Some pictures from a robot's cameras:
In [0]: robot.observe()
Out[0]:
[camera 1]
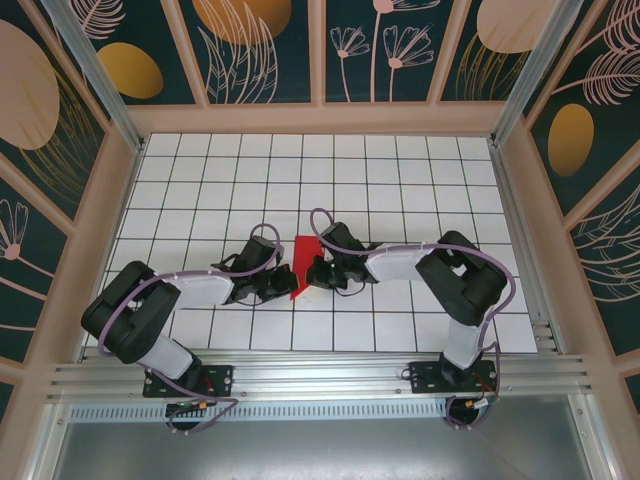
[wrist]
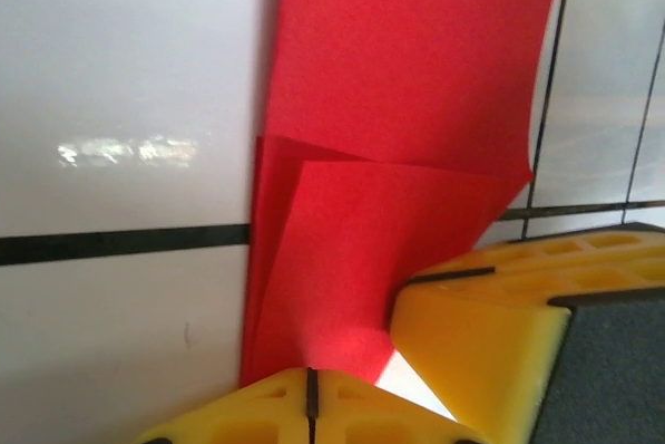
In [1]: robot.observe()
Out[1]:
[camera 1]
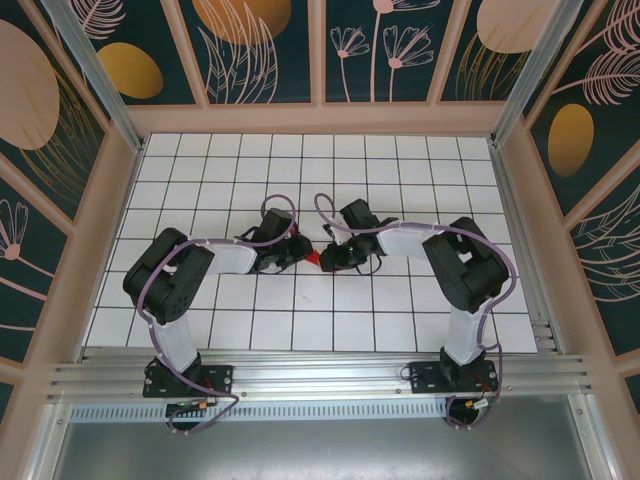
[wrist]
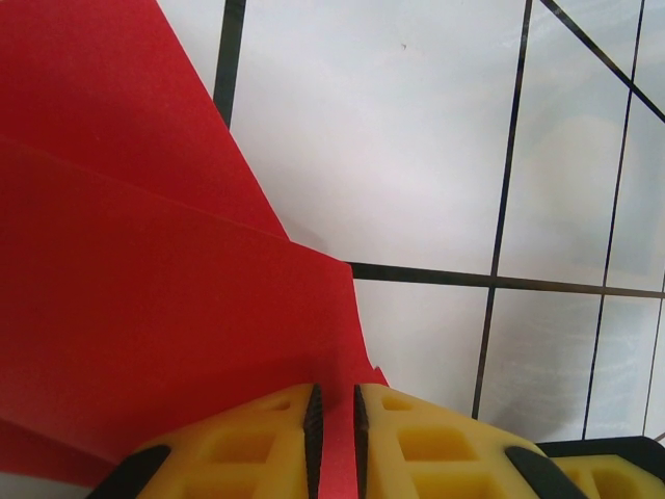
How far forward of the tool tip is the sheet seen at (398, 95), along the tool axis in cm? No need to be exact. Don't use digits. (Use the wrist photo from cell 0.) Three centimetres
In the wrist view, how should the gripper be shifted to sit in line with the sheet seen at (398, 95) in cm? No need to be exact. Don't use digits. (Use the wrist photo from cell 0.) Right two centimetres; up six centimetres
